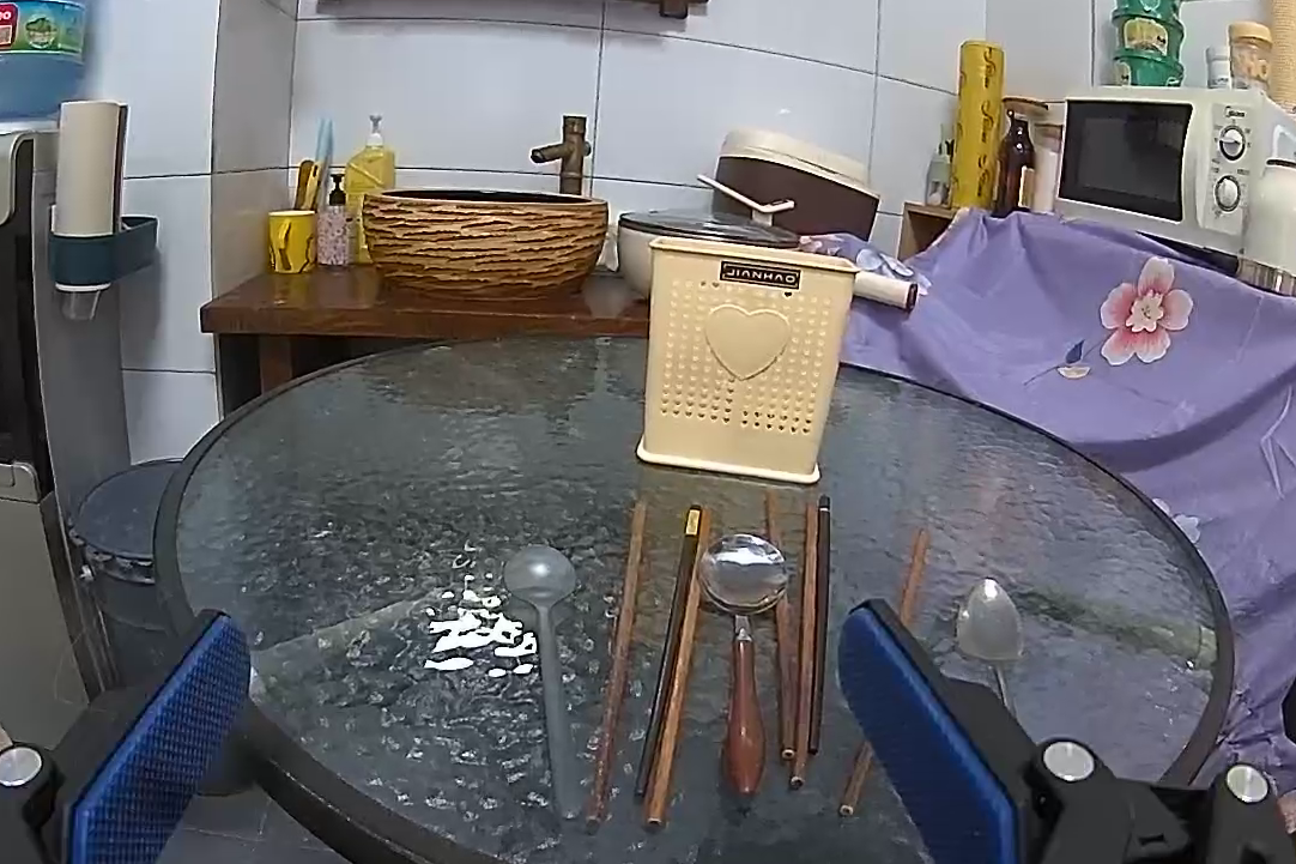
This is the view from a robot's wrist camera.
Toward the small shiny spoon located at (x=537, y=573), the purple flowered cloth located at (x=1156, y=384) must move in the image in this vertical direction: down.
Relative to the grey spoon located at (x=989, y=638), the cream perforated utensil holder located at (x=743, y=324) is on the left in the image.
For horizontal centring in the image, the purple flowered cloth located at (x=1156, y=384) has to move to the left.
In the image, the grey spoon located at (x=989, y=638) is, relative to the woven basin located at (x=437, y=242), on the right.
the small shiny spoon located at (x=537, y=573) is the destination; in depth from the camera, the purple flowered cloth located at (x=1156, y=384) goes closer
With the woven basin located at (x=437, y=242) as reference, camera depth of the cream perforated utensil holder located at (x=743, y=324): closer.
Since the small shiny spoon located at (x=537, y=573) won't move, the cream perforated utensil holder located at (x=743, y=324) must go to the left in the image to meet it.
